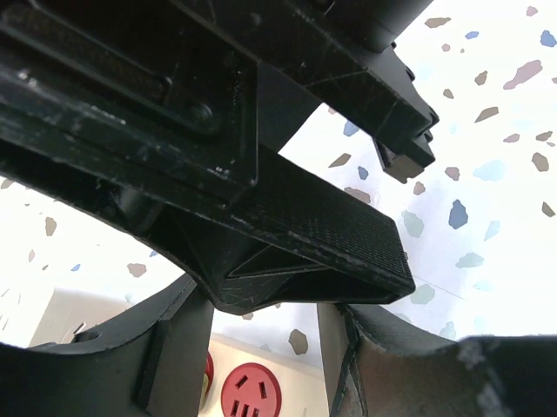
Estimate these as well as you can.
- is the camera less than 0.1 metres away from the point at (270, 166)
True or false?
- True
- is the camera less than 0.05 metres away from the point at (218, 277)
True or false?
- False
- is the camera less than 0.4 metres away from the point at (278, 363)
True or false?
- True
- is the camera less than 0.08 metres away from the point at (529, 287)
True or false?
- False
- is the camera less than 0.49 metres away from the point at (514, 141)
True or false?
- True
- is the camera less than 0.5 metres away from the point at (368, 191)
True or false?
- True
